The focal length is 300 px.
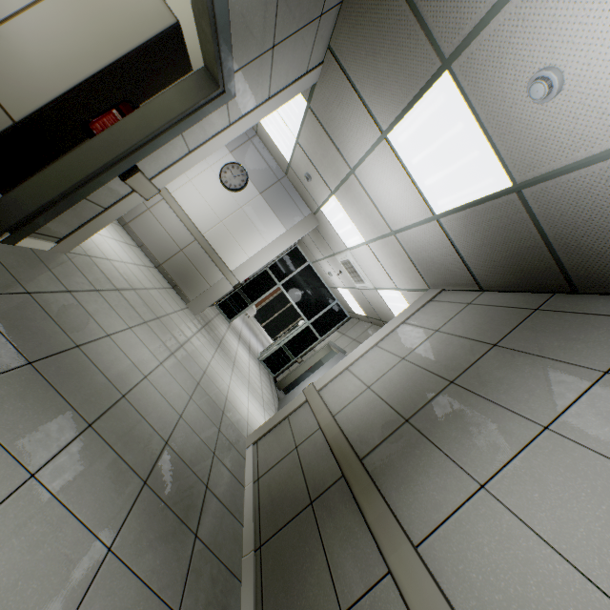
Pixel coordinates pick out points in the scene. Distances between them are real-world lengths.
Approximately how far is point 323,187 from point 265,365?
641cm

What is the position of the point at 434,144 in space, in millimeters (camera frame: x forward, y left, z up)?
(2646, -1121, 1394)

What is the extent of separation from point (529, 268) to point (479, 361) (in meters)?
0.95

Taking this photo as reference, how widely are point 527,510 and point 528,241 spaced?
197 cm

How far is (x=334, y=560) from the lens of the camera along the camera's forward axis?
183 centimetres

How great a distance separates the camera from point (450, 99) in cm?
225

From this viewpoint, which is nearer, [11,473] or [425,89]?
[11,473]

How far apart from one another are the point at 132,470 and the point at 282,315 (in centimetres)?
2144

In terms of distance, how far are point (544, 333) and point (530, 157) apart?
4.15ft

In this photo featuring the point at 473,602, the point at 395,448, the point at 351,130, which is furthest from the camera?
the point at 351,130

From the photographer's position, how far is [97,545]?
4.65 feet

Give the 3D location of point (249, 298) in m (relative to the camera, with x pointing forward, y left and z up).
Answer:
(9.77, 1.79, 0.20)

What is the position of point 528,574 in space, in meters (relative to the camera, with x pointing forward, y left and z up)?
(1.24, -0.91, -1.10)

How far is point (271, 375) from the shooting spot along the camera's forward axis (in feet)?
32.9

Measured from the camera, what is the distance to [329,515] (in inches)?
84.3

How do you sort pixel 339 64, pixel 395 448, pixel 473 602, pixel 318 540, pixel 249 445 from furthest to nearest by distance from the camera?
pixel 249 445 → pixel 339 64 → pixel 395 448 → pixel 318 540 → pixel 473 602

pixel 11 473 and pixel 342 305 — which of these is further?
pixel 342 305

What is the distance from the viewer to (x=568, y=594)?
113 centimetres

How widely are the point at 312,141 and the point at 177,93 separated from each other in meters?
2.48

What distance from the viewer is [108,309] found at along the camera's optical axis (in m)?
3.11

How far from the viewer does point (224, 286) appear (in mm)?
6387

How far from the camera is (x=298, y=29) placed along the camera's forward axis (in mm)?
2449

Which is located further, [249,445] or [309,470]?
[249,445]
